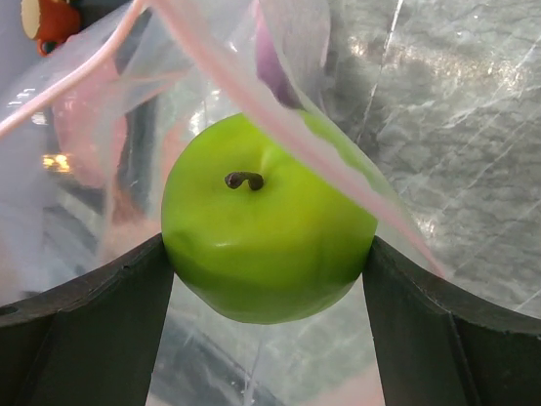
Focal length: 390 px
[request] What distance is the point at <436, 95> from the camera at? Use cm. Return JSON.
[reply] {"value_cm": 25.0}
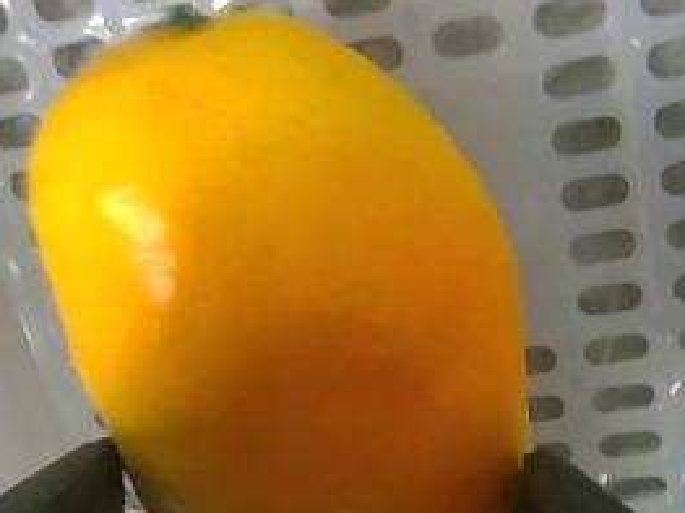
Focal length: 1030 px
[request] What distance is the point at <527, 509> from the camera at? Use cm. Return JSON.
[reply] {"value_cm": 13.7}
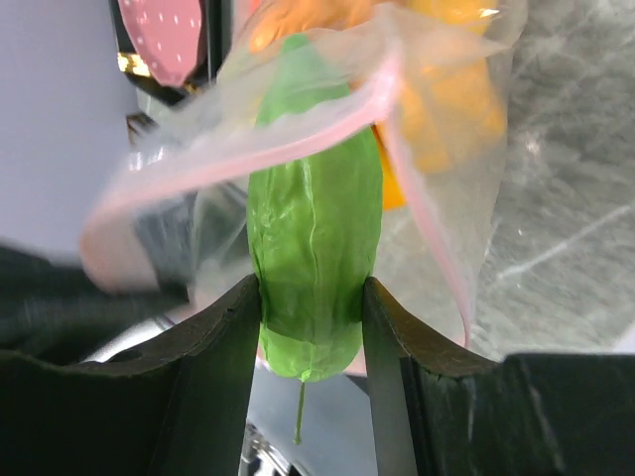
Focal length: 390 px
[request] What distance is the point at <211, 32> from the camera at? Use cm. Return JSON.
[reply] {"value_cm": 41.0}
